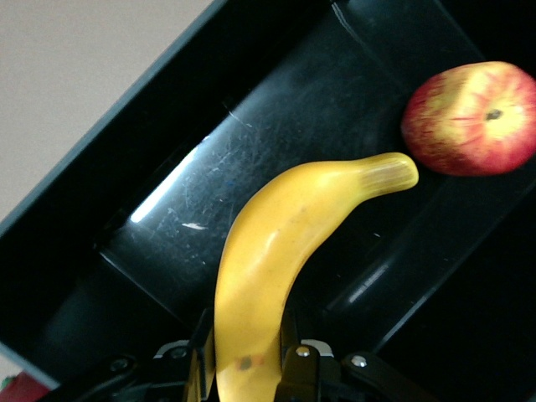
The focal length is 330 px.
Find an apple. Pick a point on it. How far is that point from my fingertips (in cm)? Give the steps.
Where the fingertips would meet: pixel (250, 327), depth ~ 16.4 cm
Apple: pixel (471, 116), depth ~ 18.1 cm
Ahead = object depth - fingertip depth = 18.1 - 16.4 = 1.7 cm
Right of the fingertips ~ 12.3 cm
Down from the fingertips ~ -11.2 cm
Total distance = sqrt(ahead**2 + right**2 + down**2) = sqrt(1.7**2 + 12.3**2 + (-11.2)**2) = 16.7 cm
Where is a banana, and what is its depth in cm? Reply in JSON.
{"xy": [276, 243], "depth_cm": 13.2}
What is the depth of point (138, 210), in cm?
22.7
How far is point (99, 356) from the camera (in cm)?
16.3
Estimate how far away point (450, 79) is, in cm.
19.1
